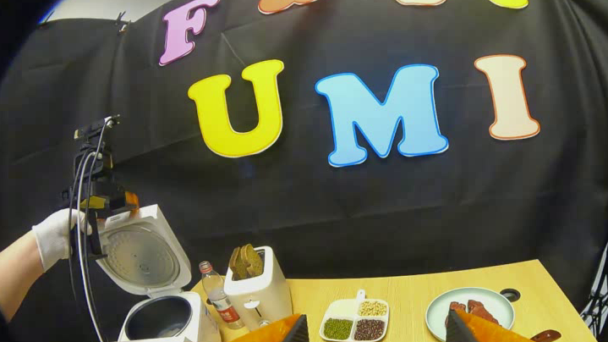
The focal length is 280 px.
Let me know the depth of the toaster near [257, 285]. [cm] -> 54.0 cm
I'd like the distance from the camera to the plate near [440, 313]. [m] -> 0.478 m
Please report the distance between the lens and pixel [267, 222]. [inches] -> 34.6 in
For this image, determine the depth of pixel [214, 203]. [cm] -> 91.4 cm
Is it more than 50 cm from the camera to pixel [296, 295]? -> yes
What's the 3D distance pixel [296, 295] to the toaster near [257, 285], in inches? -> 8.8 in
